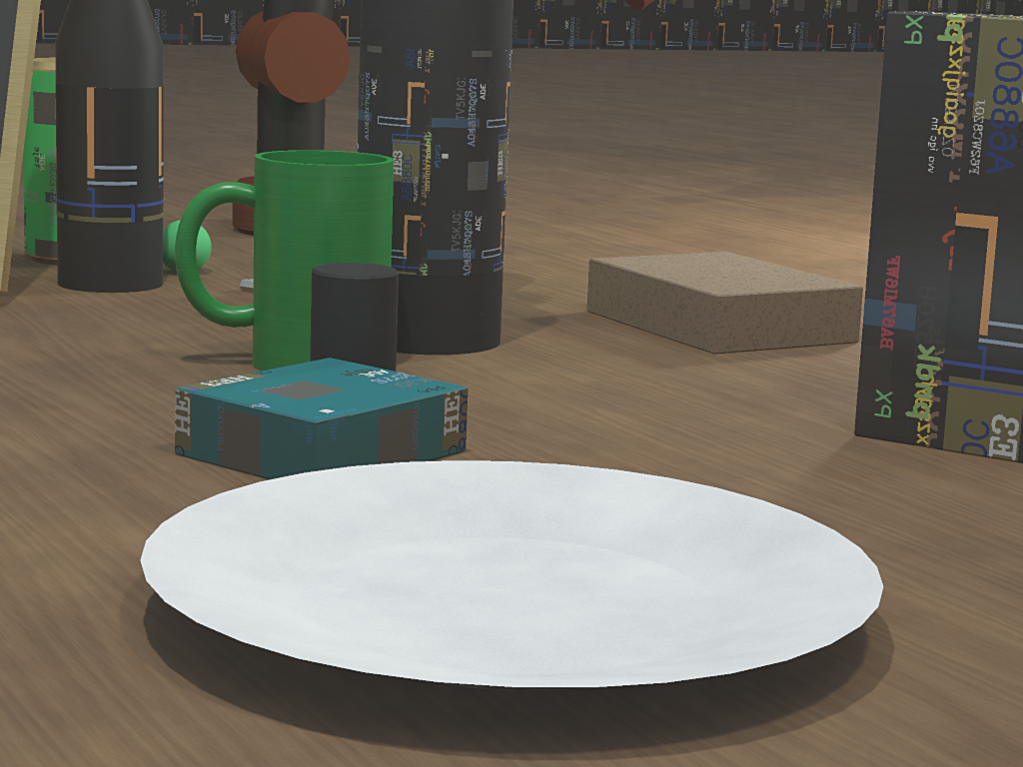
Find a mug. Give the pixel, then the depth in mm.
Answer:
[293, 240], 909 mm

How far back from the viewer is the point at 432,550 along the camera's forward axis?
0.65 m

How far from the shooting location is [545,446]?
0.81 metres

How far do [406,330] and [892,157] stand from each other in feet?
0.90

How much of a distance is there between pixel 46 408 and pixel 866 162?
1.33 m

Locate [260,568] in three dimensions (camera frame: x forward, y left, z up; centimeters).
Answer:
(61.2, 7.8, -5.7)

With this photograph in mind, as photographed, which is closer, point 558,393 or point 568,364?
point 558,393

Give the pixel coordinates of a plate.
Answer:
(511, 574)

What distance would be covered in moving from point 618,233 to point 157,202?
0.42 metres

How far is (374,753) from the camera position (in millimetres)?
499

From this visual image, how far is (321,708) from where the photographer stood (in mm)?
527

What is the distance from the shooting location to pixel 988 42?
795 millimetres

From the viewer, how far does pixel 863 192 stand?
1.76 meters

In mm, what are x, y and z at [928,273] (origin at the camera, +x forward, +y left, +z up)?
(824, -173, 46)

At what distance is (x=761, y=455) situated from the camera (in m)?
0.81

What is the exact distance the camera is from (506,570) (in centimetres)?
63.6

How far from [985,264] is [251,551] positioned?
13.73 inches

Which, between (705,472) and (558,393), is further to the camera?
(558,393)

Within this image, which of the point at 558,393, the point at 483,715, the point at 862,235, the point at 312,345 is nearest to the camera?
the point at 483,715
